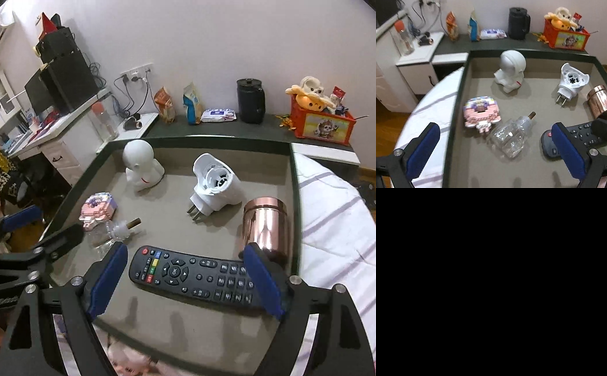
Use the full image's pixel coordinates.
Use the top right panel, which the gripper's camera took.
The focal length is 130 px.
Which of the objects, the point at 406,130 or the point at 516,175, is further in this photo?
the point at 406,130

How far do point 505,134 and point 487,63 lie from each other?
14.2 cm

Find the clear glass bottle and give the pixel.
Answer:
[510,135]

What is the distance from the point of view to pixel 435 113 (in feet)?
0.742

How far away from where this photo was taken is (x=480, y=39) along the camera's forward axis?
0.949 meters

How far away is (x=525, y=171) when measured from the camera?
0.162 metres

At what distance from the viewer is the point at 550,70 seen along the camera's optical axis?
264 millimetres

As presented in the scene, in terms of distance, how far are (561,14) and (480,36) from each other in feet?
1.992

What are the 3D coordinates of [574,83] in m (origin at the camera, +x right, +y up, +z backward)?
(0.149, 0.016, -0.208)

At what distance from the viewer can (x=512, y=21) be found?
2.774 ft

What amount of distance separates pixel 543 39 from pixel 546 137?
3.143 feet

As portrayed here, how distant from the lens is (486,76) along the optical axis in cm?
27.2

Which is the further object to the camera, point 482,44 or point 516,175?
point 482,44

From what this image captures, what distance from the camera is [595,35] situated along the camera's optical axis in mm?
968

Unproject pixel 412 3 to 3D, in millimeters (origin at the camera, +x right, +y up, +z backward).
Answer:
(-655, 718, -772)

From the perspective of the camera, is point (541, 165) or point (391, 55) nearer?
point (541, 165)

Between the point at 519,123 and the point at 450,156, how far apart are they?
103 millimetres

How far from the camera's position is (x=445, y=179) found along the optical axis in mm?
117
